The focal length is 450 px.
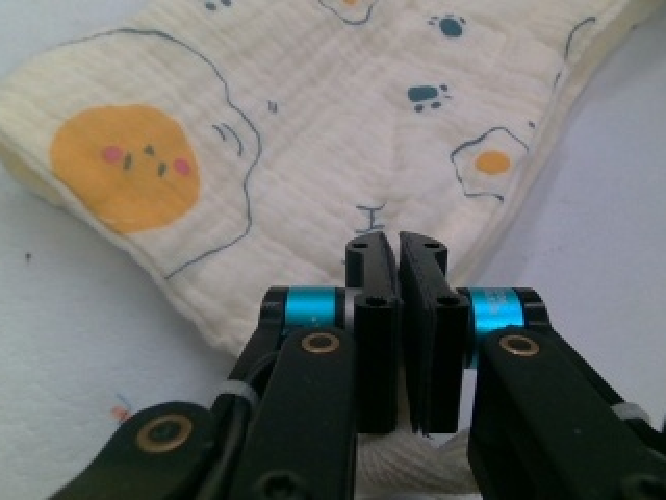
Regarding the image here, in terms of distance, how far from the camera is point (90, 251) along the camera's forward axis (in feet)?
0.408

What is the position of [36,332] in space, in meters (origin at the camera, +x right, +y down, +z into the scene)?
(-0.073, 0.020, 0.112)

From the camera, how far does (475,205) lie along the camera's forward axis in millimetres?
123

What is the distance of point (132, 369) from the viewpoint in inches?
4.36

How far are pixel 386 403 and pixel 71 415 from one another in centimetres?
7.4

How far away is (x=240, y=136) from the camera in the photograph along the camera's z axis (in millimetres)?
141

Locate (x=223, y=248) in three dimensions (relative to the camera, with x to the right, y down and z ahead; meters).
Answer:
(-0.028, 0.000, 0.119)

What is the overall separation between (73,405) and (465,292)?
0.091 m

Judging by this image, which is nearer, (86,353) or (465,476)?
(465,476)

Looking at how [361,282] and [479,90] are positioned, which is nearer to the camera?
[361,282]

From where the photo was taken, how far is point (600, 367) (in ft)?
0.407

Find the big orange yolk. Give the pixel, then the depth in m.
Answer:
(123,165), 0.124 m

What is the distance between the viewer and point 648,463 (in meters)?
0.047

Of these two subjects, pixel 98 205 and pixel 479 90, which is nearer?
pixel 98 205

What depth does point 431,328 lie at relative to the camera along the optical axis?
7.6 centimetres

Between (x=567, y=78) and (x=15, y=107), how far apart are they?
0.181m

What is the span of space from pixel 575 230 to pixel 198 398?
0.414 feet

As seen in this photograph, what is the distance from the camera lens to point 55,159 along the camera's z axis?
0.382 feet
